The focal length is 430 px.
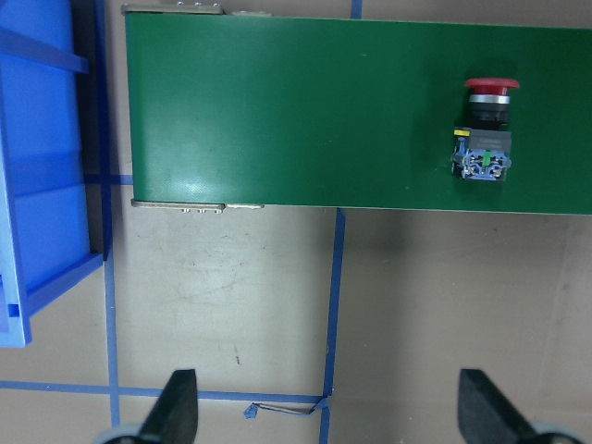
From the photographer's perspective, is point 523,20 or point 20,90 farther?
point 523,20

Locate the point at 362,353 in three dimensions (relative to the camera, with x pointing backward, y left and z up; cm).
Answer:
(-47.3, -7.0, -14.3)

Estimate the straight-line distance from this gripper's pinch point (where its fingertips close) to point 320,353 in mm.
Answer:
324

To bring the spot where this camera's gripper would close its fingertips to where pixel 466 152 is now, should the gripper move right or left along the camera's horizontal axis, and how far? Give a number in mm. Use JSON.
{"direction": "right", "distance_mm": 121}

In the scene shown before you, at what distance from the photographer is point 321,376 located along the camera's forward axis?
479 mm

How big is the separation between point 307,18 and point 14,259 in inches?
11.12

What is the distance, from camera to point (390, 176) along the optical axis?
0.36 m

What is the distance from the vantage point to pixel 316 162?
36.0 centimetres

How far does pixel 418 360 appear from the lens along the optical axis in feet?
1.56

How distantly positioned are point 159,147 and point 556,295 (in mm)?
429

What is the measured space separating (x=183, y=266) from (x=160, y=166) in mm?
131

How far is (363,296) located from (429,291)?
0.233ft

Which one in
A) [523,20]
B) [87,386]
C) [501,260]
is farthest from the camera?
[87,386]

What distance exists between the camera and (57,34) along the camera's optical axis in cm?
36.8

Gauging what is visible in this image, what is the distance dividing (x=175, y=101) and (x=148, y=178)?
0.222ft

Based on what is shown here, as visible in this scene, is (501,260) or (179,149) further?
(501,260)

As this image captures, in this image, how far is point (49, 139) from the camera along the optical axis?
36.3 centimetres

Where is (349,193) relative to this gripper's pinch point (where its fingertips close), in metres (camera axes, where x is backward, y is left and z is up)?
(-0.204, -0.031, 0.083)

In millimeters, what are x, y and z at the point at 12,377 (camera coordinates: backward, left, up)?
(-478, 321, -173)

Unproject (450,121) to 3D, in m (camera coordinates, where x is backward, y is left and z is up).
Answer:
(-0.355, -0.126, 0.085)

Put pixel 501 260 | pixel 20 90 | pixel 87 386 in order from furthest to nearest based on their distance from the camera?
pixel 87 386 → pixel 501 260 → pixel 20 90

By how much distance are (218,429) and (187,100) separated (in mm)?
366

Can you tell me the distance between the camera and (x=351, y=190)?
14.33 inches

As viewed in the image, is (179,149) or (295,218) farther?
(295,218)

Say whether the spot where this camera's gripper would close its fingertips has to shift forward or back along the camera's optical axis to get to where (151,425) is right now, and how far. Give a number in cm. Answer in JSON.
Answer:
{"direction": "back", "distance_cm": 4.9}

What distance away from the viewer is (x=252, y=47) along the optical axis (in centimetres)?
34.2

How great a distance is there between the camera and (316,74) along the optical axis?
347mm
